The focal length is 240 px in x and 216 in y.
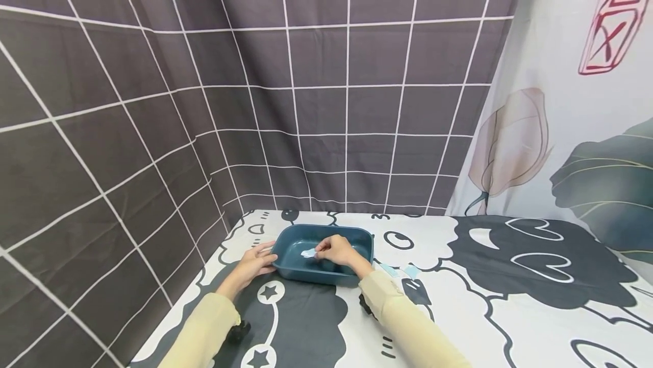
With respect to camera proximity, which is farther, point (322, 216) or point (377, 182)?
point (322, 216)

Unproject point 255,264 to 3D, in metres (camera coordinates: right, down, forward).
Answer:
(-0.144, 0.189, 0.509)

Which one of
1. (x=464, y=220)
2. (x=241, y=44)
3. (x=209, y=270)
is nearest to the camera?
(x=241, y=44)

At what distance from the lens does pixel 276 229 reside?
0.73m

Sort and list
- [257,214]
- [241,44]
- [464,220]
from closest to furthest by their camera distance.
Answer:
[241,44]
[464,220]
[257,214]

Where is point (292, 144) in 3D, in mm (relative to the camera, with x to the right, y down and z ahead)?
(-87, -122, 670)

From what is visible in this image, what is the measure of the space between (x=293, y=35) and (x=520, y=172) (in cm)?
64.9

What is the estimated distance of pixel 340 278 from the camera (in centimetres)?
54.8

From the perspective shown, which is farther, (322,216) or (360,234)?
(322,216)

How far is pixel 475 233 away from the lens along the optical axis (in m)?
0.65

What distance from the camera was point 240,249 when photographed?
0.67 metres

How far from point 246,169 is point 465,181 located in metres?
0.63

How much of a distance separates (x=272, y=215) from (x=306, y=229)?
17.4cm

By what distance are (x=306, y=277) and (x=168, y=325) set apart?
0.30 meters

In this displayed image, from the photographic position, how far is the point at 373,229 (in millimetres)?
709

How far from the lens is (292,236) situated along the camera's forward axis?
2.190ft

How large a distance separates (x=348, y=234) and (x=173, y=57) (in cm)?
62.7

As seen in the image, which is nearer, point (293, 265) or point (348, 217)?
point (293, 265)

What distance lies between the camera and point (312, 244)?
0.65m

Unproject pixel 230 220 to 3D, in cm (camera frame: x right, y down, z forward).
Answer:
(-29.2, 12.7, 75.3)

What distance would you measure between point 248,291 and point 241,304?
32mm

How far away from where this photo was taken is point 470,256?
0.59 m

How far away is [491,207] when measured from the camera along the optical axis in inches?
27.21
